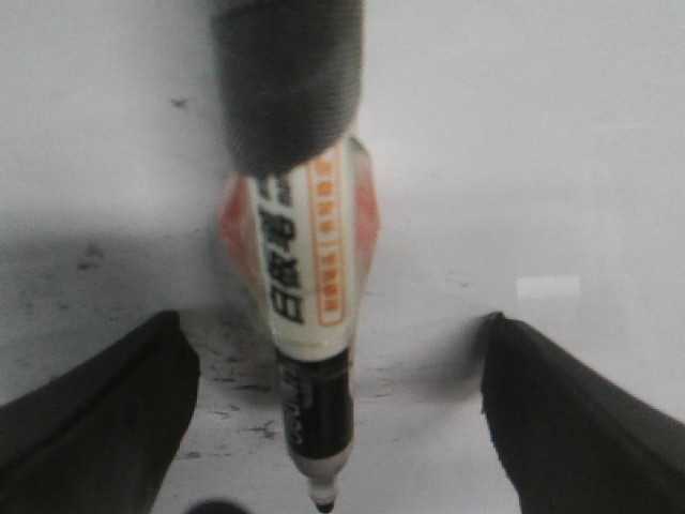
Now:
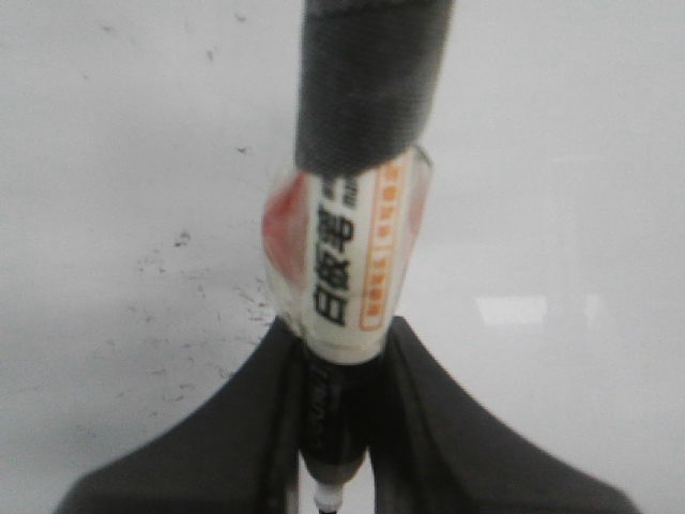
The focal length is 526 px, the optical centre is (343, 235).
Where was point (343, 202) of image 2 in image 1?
moved
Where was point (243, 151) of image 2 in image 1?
[185, 106]
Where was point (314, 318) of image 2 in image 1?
moved
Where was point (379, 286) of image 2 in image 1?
moved
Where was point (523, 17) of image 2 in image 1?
out of view
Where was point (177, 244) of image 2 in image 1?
[82, 266]
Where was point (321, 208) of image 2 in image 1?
moved
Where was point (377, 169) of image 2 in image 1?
moved
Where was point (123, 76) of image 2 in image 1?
out of view
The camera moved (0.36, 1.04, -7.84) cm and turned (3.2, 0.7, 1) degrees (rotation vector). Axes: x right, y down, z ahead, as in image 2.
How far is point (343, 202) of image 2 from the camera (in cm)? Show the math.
Same point in image 1: it moved, so can't triangulate
Estimated depth ≈ 8.1 cm
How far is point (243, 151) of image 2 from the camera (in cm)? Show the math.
Same point in image 1: (185, 106)
Lens distortion: small
Without the rotation = (185, 106) rotated by (-3.2, -0.7, -1) degrees = (178, 139)
Disparity in x = 178 - 243 = -65 px
Pixels from centre = 178 - 343 = -165 px
Depth = (focal length × move right - pixels from centre × move ahead) / disparity = (526 × 0.36 - (-165) × (-7.84)) / (-65) = (189.36 - 1293.6) / (-65) = -1104.24 / (-65) = 17.0 cm
